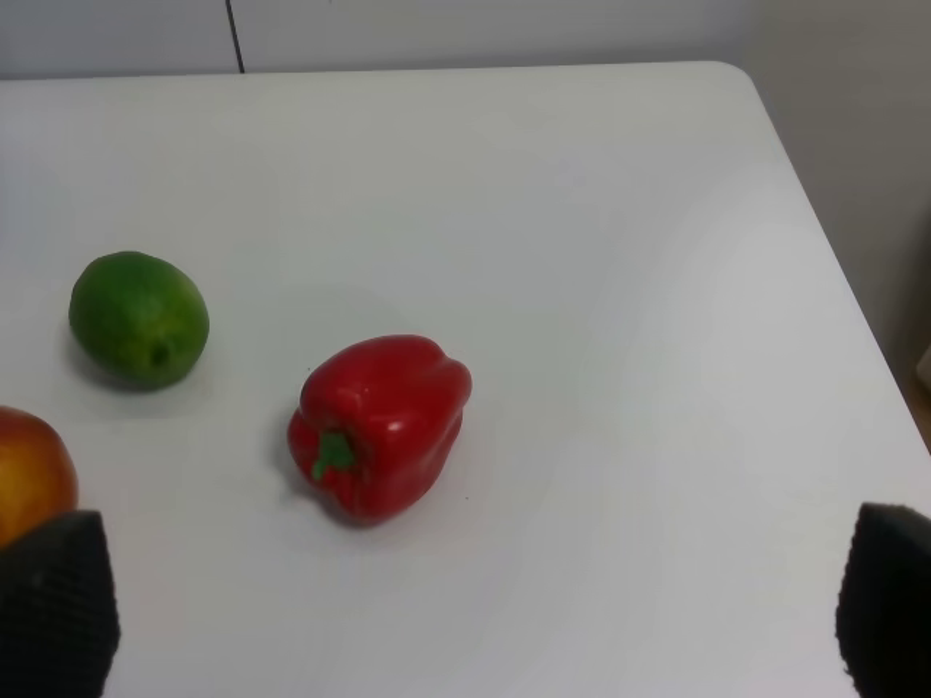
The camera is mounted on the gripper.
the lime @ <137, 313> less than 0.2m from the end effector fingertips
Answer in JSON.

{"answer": false}

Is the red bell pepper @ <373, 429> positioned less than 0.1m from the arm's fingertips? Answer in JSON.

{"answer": false}

